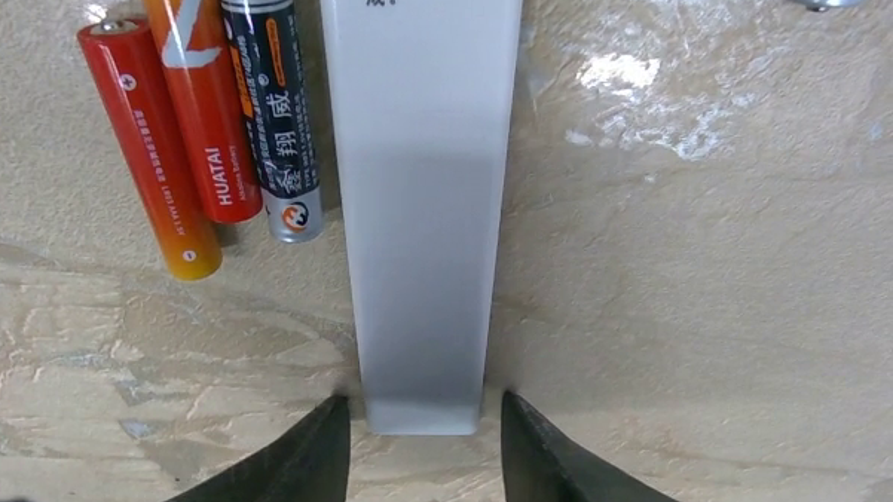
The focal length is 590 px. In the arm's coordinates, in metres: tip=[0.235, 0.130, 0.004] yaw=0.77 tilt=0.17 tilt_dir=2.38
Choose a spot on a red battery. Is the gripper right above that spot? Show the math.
Red battery: at (118, 49)
Spot straight below the gripper: (423, 407)
Error right in the image ≈ -0.042 m
Error up in the image ≈ 0.088 m
Image right, in the arm's axes = (cos(yaw), sin(yaw)) = (cos(0.77), sin(0.77)) = (0.718, 0.696)
Image up, in the arm's axes = (-sin(yaw), cos(yaw)) = (-0.696, 0.718)
Move = error right × image right + error up × image up = -0.042 × (0.718, 0.696) + 0.088 × (-0.696, 0.718) = (-0.091, 0.034) m
New position = tip + move = (0.235, 0.130) + (-0.091, 0.034) = (0.144, 0.164) m
Length of the move = √((-0.091)² + 0.034²) = 0.097 m
Lined up (within 0.02 m)? 0.097 ≥ 0.02, so no
